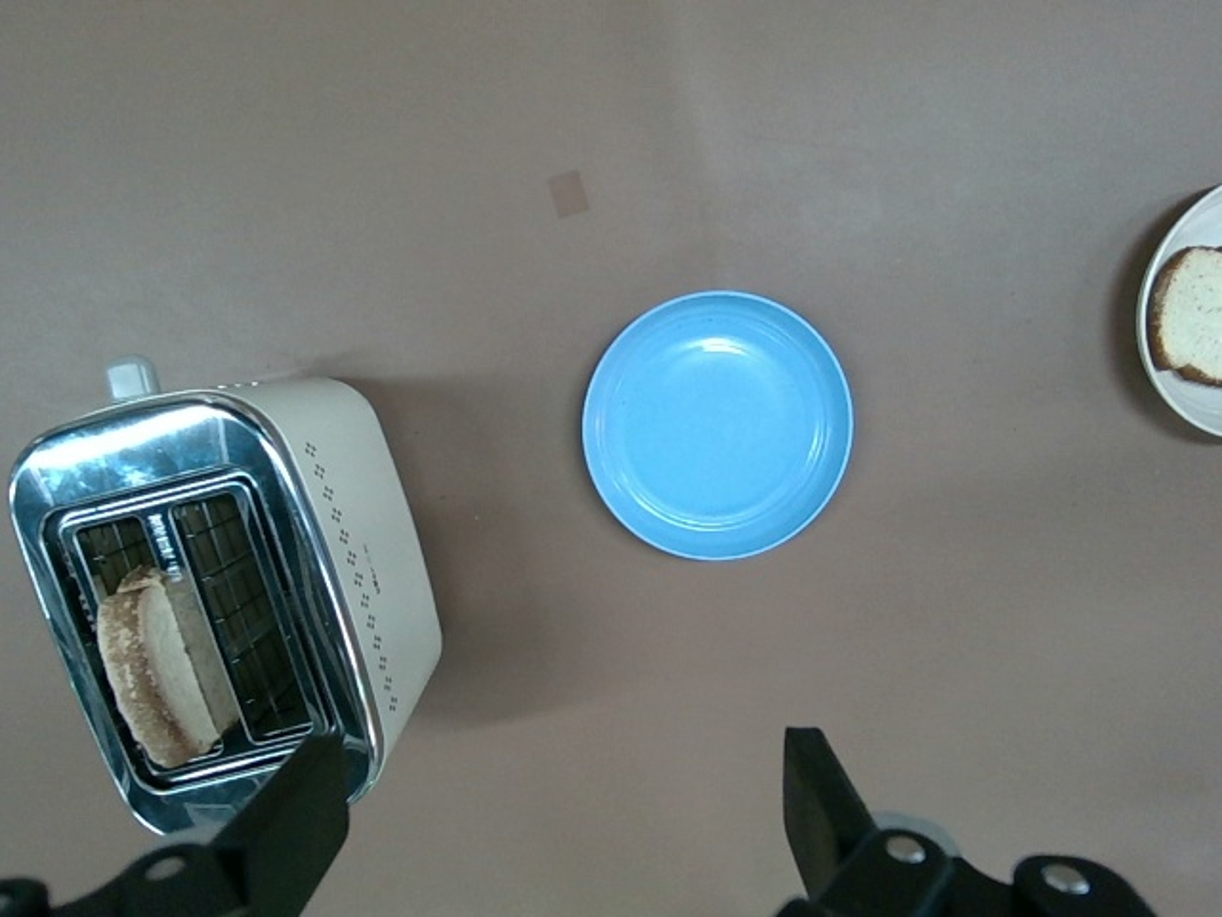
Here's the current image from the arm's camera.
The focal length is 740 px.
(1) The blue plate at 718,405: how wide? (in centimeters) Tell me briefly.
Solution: The blue plate at 718,405 has a width of 20.0 cm.
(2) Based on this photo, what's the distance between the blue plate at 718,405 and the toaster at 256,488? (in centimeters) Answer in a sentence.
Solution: A straight line from the blue plate at 718,405 to the toaster at 256,488 would be 32.0 cm long.
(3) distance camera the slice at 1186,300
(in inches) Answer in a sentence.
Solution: The distance from the camera to the slice at 1186,300 is 21.5 in.
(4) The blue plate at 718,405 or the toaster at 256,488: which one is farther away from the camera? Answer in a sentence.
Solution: Seen from the camera, of the blue plate at 718,405 and the toaster at 256,488 the further one is the blue plate.
